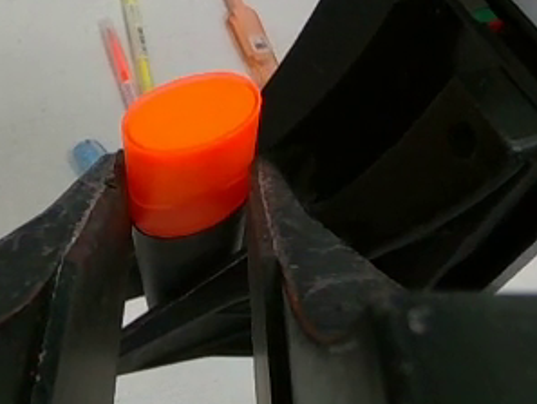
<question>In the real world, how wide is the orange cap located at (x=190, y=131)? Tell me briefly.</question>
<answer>About 0.025 m across.</answer>
